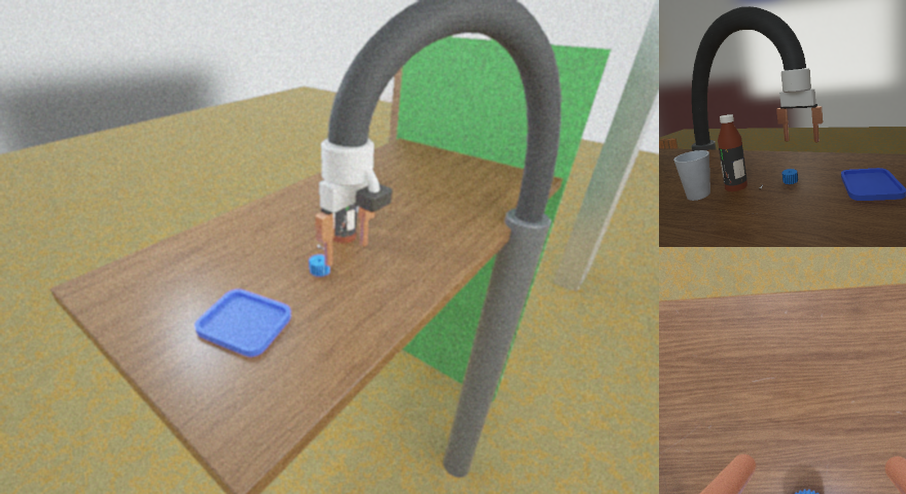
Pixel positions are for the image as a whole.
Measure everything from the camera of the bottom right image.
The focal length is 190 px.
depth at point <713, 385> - 19.1cm
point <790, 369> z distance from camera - 18.0cm
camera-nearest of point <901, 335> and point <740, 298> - point <901, 335>
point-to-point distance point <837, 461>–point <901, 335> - 13.5cm
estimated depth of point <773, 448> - 17.7cm
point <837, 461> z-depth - 16.6cm
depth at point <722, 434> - 18.6cm
